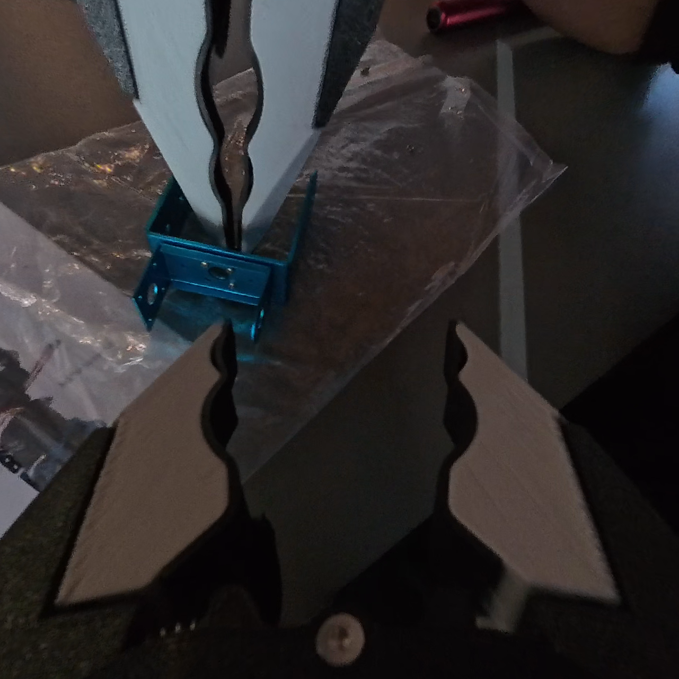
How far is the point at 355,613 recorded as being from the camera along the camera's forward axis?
13.0 centimetres

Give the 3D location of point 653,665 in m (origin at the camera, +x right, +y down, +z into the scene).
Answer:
(0.039, 0.040, 0.050)

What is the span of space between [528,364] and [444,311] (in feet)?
0.145

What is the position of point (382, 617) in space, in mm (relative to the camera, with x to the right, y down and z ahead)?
(14, 89, 132)

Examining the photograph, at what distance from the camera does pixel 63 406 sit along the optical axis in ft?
0.496

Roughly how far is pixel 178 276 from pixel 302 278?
0.171 feet

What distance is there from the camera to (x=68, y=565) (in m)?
0.062

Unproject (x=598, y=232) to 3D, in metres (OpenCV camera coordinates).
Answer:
(0.145, -0.059, 0.240)

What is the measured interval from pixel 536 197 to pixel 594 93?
0.137 metres

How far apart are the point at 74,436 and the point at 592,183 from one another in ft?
0.978

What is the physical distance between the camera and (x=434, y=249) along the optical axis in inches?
8.47

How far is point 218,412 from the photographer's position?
9.8cm

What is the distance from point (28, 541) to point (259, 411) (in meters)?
0.097

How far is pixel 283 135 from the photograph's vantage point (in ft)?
0.501

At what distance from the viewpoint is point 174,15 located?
130 mm

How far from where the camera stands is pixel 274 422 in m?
0.159

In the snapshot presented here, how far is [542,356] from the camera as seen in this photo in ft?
0.632

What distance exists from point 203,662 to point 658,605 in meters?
0.060
